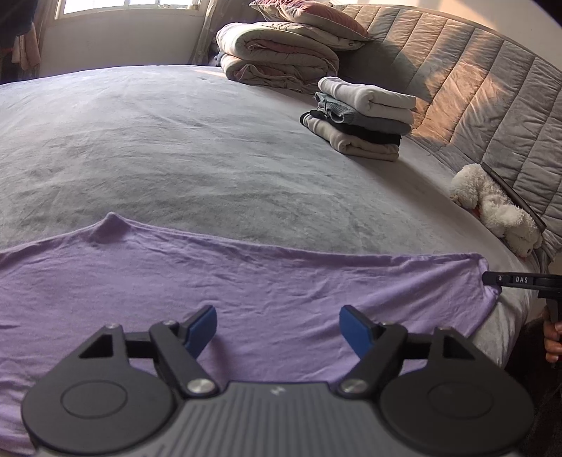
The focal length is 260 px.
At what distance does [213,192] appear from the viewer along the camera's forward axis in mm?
288

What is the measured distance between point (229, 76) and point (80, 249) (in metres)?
1.064

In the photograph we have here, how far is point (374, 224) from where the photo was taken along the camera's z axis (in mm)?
328

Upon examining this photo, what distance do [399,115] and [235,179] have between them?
427 millimetres

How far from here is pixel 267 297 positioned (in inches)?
7.84

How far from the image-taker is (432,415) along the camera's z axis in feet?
0.142

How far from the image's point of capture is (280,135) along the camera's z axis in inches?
19.49

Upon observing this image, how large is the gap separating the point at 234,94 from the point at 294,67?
18.39 inches

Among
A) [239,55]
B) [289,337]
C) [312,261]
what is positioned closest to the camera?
[289,337]

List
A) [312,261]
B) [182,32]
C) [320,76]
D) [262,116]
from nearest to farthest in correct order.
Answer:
[312,261], [262,116], [320,76], [182,32]

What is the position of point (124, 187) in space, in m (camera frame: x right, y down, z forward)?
(-0.172, -0.068, 0.254)

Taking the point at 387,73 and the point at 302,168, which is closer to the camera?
the point at 302,168

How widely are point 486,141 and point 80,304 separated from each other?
102.8cm

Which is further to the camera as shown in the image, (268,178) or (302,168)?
(302,168)

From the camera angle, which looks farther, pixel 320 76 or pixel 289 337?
pixel 320 76

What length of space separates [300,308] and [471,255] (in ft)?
1.057

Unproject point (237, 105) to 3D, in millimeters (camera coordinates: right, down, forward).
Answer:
(-102, -368, 605)

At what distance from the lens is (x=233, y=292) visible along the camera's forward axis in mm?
194

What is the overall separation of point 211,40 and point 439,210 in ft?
7.624

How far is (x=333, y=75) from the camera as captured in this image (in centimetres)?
100.8

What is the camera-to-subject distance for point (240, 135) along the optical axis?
1.475 feet

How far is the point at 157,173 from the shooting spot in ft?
0.950

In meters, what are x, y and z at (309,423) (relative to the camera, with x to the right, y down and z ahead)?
(0.007, 0.038, 0.048)
